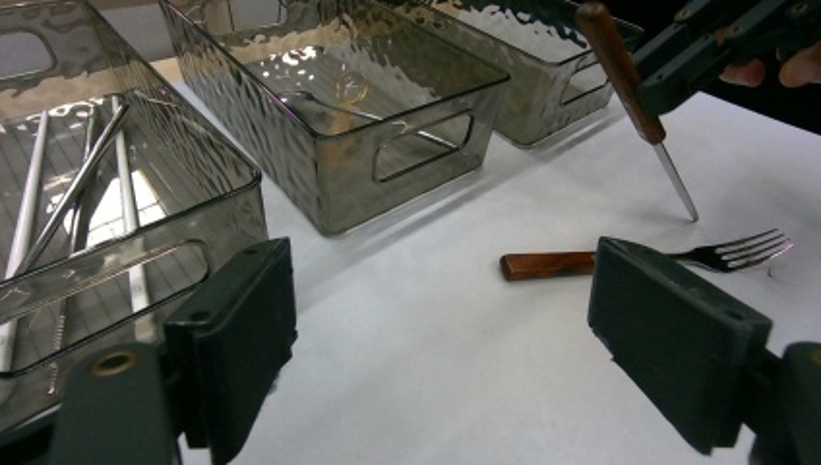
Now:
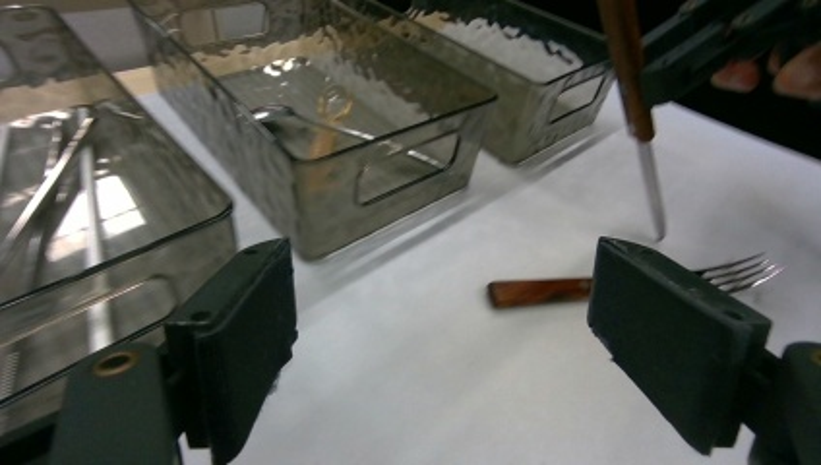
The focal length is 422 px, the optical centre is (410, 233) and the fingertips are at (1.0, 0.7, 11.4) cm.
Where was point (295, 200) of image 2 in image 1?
[316, 176]
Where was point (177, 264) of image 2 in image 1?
[208, 232]
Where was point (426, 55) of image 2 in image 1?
[440, 38]
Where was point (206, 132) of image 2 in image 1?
[230, 117]
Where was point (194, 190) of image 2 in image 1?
[221, 167]
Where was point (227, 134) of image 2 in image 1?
[251, 116]
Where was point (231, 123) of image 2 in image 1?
[255, 105]
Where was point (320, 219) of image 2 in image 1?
[340, 195]
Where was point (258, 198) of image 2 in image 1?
[280, 178]
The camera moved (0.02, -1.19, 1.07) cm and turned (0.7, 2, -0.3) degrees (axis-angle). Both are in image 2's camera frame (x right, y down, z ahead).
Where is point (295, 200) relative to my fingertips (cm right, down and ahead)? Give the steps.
Same point in image 1: (316, 176)
Lens distortion: small
Corrected for the turn = (316, 176) rotated by (-0.7, -2, 0.3) degrees = (301, 180)
Shift in y = 180 - 200 = -20 px
Pixels from centre = 180 - 233 = -53 px
Depth = (focal length * move down - pixels from centre * move ahead) / shift = (422 * (-1.19) - (-53) * 1.07) / (-20) = (-502.18 - (-56.71)) / (-20) = -445.47 / (-20) = 22.3 cm
Right of the camera = (x - centre x) * depth / focal length = (295 - 410) * 22.3 / 422 = -6.1 cm
Down from the camera = (y - centre y) * depth / focal length = (200 - 233) * 22.3 / 422 = -1.7 cm
From the fingertips = (right, down, depth) - fingertips = (-6.1, -1.7, 22.3) - (1.0, 0.7, 11.4) = (-7.1, -2.4, 10.9) cm
Between the fingers? no
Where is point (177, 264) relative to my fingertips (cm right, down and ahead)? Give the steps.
Same point in image 1: (208, 232)
Lens distortion: small
Corrected for the turn = (208, 232) rotated by (-0.7, -2, 0.3) degrees = (190, 236)
Shift in y = 236 - 264 = -28 px
Pixels from centre = 236 - 233 = 3 px
Depth = (focal length * move down - pixels from centre * move ahead) / shift = (422 * (-1.19) - 3 * 1.07) / (-28) = (-502.18 - 3.21) / (-28) = -505.39 / (-28) = 18.0 cm
Right of the camera = (x - centre x) * depth / focal length = (177 - 410) * 18.0 / 422 = -9.9 cm
Down from the camera = (y - centre y) * depth / focal length = (264 - 233) * 18.0 / 422 = 1.3 cm
From the fingertips = (right, down, depth) - fingertips = (-9.9, 1.3, 18.0) - (1.0, 0.7, 11.4) = (-10.9, 0.6, 6.6) cm
Between the fingers? no
